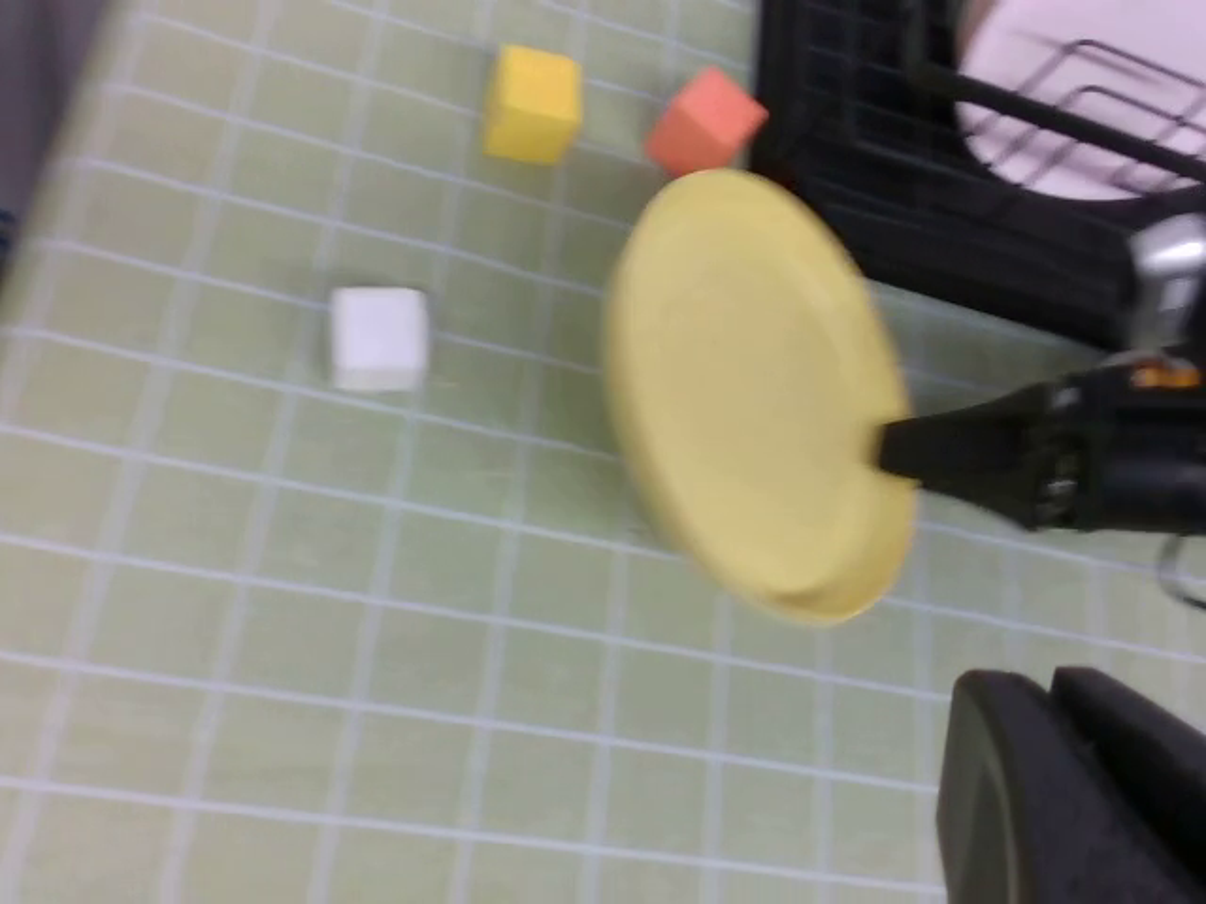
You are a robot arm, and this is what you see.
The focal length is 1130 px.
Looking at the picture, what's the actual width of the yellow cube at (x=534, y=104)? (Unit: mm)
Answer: 44 millimeters
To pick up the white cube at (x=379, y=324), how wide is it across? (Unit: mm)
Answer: 38 millimeters
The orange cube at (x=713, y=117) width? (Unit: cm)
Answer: 5.3 centimeters
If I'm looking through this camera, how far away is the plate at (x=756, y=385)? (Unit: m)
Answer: 0.495 meters
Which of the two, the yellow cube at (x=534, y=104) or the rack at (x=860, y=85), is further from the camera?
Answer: the rack
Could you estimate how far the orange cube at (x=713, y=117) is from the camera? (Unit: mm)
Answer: 560 millimeters
